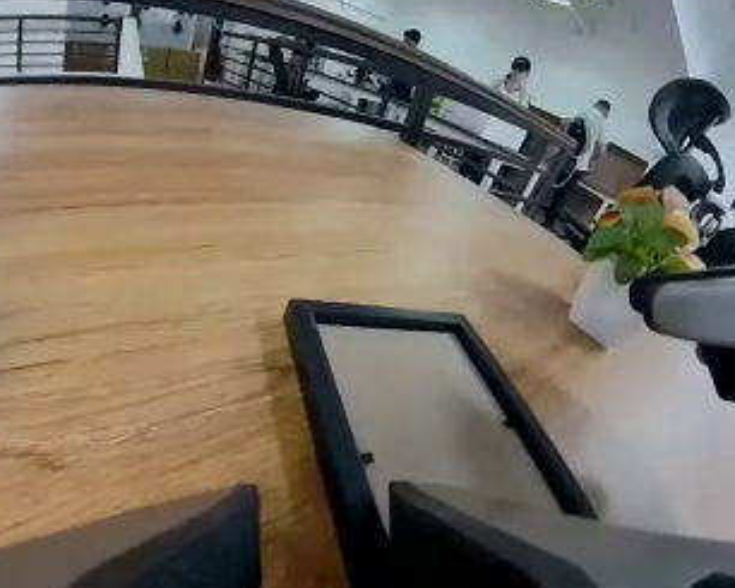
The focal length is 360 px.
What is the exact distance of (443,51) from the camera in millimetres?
4969

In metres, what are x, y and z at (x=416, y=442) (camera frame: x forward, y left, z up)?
(0.140, -0.021, -0.060)

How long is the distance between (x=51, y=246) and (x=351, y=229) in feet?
0.709

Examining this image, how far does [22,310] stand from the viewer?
4.53 inches

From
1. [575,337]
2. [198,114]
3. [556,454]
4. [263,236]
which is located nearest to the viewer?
[556,454]

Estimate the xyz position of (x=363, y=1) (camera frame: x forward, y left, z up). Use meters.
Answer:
(5.211, -0.071, 4.916)

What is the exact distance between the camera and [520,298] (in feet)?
1.037

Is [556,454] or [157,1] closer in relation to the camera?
[556,454]

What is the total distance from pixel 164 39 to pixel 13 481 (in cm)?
662.2

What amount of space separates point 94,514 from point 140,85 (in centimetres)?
78.7

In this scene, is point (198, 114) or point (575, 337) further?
point (198, 114)

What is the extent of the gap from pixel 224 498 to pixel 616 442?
0.764ft

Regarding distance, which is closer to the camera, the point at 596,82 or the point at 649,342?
the point at 649,342

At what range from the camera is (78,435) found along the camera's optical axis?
0.298 ft

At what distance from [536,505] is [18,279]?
0.262 meters

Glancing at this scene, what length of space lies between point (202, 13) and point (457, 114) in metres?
2.405

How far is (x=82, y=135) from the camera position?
0.916 feet

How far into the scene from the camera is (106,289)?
0.477ft

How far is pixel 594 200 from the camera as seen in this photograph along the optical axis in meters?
4.310

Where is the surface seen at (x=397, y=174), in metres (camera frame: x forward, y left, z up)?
(0.526, -0.046, 0.177)

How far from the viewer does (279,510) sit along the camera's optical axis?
0.103 meters

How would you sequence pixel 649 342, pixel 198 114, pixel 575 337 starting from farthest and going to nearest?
pixel 198 114 → pixel 649 342 → pixel 575 337

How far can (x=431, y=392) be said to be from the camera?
0.168 m
